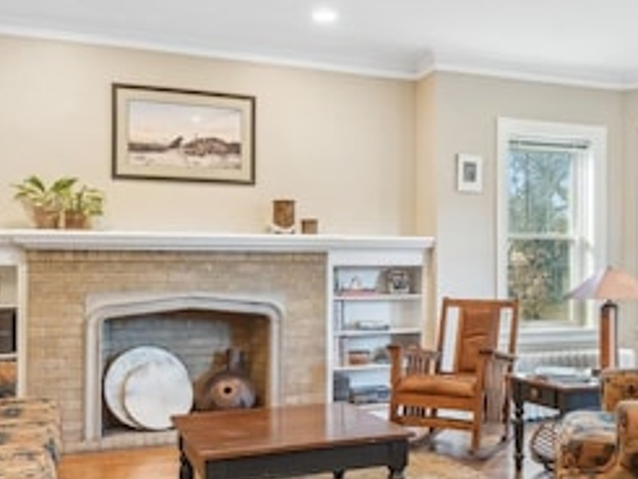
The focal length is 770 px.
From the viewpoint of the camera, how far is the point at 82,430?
4885mm

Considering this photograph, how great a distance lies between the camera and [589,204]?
6.04 meters

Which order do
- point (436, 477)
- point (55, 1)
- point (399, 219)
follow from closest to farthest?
point (436, 477) < point (55, 1) < point (399, 219)

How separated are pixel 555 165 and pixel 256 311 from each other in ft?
8.82

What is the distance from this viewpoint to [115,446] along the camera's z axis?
4907mm

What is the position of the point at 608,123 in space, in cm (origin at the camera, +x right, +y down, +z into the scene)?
(234, -93, 605)

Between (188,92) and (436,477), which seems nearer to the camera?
(436,477)

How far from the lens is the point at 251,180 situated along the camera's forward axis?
5.56m

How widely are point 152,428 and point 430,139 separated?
9.30ft

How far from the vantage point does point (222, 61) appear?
556cm

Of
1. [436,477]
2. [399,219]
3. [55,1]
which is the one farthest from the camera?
[399,219]

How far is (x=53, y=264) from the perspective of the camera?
4924mm

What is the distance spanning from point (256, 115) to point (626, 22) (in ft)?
8.43

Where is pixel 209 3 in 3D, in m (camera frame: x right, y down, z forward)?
(-0.63, -1.40, 4.80)

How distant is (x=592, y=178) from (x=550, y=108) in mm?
661

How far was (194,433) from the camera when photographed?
336 centimetres

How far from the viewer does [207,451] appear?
118 inches

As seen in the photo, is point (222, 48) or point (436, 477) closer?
point (436, 477)

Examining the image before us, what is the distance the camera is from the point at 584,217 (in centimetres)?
606

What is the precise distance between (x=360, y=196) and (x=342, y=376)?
1353 millimetres

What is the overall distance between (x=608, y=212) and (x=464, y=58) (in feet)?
5.57

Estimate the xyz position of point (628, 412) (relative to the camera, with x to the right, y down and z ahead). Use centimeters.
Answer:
(107, 60, 251)

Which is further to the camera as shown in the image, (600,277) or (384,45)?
(384,45)
